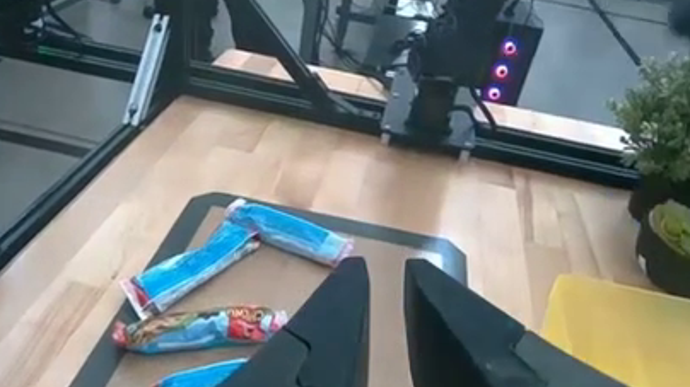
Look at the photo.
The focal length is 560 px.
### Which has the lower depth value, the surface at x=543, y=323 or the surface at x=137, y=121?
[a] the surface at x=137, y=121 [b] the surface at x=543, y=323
[b]

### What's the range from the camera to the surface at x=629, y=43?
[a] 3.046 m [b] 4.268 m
[b]

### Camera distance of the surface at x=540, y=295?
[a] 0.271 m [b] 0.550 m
[b]

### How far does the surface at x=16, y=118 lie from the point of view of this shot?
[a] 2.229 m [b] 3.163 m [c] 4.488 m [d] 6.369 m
[a]

